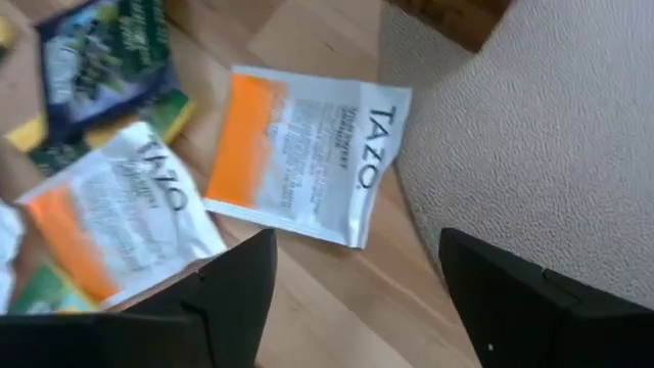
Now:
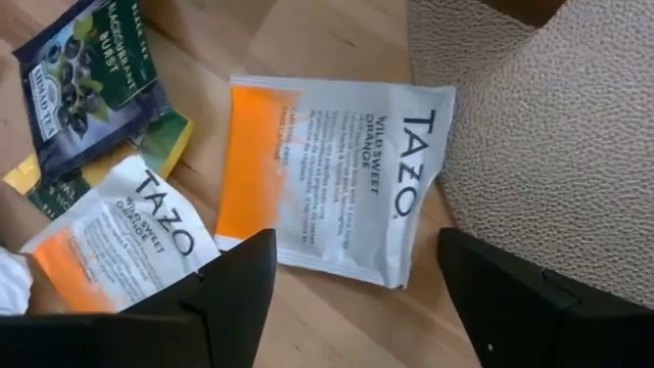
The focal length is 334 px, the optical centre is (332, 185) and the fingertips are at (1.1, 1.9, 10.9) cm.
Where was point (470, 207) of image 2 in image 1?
[418, 185]
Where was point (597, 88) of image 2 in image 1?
[514, 102]
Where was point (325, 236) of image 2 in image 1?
[300, 202]
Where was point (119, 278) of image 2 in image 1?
[111, 230]
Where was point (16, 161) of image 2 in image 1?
[20, 121]
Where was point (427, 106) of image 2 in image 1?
[389, 103]
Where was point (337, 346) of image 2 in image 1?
[301, 298]
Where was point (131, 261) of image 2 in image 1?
[125, 215]
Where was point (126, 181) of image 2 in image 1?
[130, 143]
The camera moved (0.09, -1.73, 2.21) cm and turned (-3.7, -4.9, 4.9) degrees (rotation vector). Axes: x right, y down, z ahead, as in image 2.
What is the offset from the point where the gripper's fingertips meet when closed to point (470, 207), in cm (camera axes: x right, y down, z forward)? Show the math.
In image 1: (418, 185)
Lens distortion: small
Without the rotation = (418, 185) rotated by (3.7, 4.9, -4.9) degrees = (448, 154)
Disparity in y = 154 − 207 = -53 px
Pixels from centre = 154 − 185 = -31 px
Depth = (focal length × move down − pixels from centre × move ahead) / disparity = (334 × (-1.73) − (-31) × 2.21) / (-53) = (-577.82 − (-68.51)) / (-53) = -509.31 / (-53) = 9.6 cm
Right of the camera = (x − centre x) × depth / focal length = (470 − 332) × 9.6 / 334 = 4.0 cm
Down from the camera = (y − centre y) × depth / focal length = (207 − 185) × 9.6 / 334 = 0.6 cm
From the fingertips = (right, down, depth) − fingertips = (4.0, 0.6, 9.6) − (1.1, 1.9, 10.9) = (2.9, -1.3, -1.3) cm
Between the fingers? maybe
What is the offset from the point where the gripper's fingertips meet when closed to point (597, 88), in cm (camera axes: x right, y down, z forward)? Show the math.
In image 1: (514, 102)
Lens distortion: small
Without the rotation = (514, 102) rotated by (3.7, 4.9, -4.9) degrees = (548, 56)
Disparity in x = 548 − 597 = -49 px
Pixels from centre = 548 − 332 = 216 px
Depth = (focal length × move right − pixels from centre × move ahead) / disparity = (334 × 0.09 − 216 × 2.21) / (-49) = (30.06 − 477.36) / (-49) = -447.3 / (-49) = 9.1 cm
Right of the camera = (x − centre x) × depth / focal length = (597 − 332) × 9.1 / 334 = 7.2 cm
Down from the camera = (y − centre y) × depth / focal length = (88 − 185) × 9.1 / 334 = -2.6 cm
From the fingertips = (right, down, depth) − fingertips = (7.2, -2.6, 9.1) − (1.1, 1.9, 10.9) = (6.1, -4.5, -1.8) cm
Between the fingers? no
